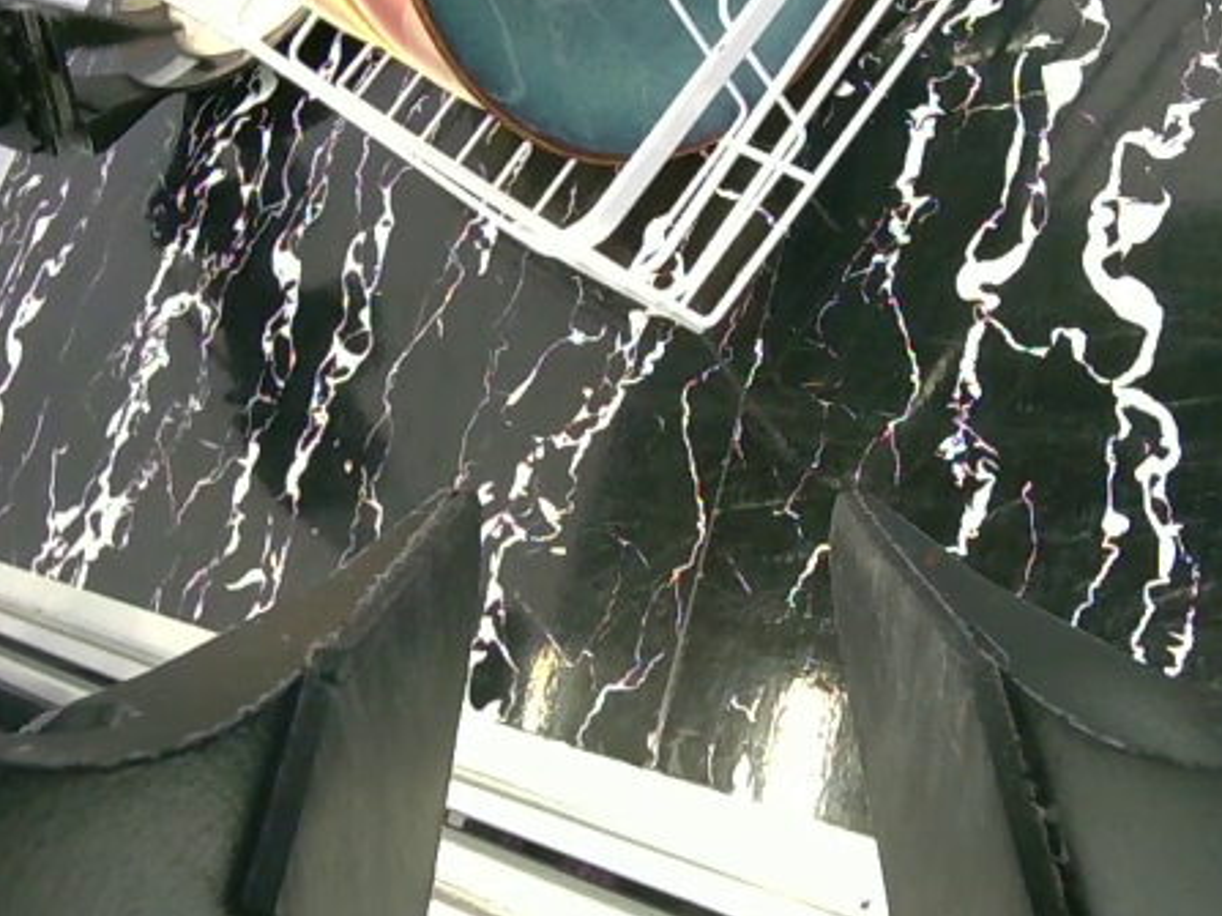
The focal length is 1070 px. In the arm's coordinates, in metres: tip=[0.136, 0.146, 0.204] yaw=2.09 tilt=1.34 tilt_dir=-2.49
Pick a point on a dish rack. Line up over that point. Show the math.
Dish rack: at (673, 233)
Spot straight below the gripper: (994, 702)
Error right in the picture ≈ -0.096 m
Error up in the picture ≈ 0.181 m
Picture right, in the arm's axes = (cos(yaw), sin(yaw)) = (cos(2.09), sin(2.09)) = (-0.496, 0.868)
Picture up, in the arm's axes = (-sin(yaw), cos(yaw)) = (-0.868, -0.496)
Move = error right * picture right + error up * picture up = -0.096 * (-0.496, 0.868) + 0.181 * (-0.868, -0.496) = (-0.109, -0.173) m
New position = tip + move = (0.136, 0.146) + (-0.109, -0.173) = (0.027, -0.027) m
Distance to move = sqrt((-0.109)^2 + (-0.173)^2) = 0.204 m
Lined up before the move (within 0.02 m)? 0.204 >= 0.02, so no
